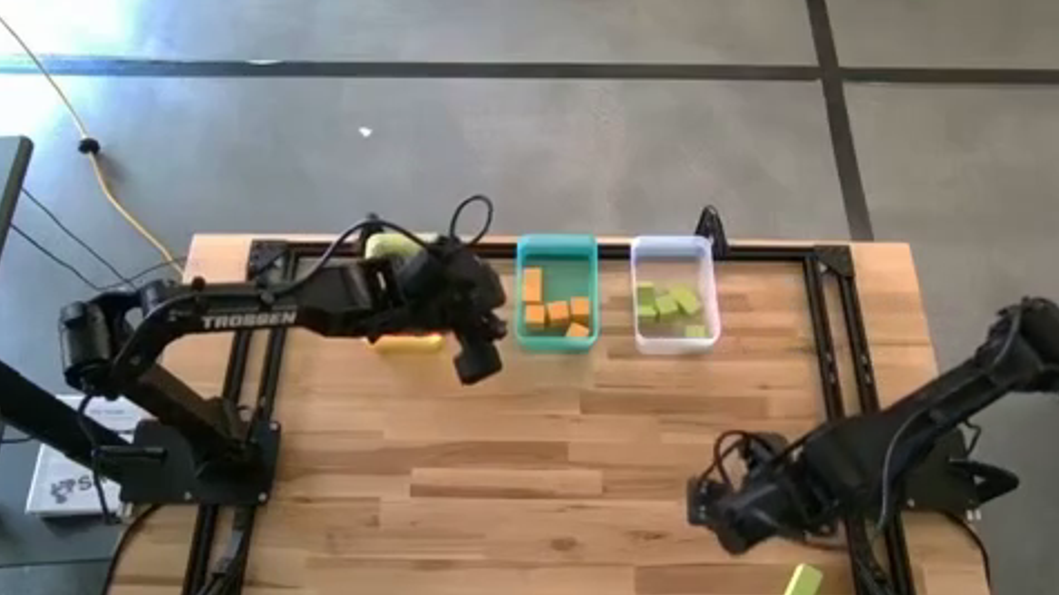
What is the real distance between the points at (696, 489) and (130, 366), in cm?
60.5
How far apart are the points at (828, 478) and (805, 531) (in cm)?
21.0
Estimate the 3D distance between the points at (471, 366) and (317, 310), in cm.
21.8
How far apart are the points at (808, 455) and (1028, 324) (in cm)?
26.0
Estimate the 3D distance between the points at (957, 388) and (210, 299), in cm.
71.6
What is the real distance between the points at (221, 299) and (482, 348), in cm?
30.9
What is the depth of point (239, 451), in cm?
92.9
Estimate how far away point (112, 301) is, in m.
0.701
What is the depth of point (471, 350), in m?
0.891
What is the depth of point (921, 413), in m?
0.662
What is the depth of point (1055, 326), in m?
0.690
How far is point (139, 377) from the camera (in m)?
0.693
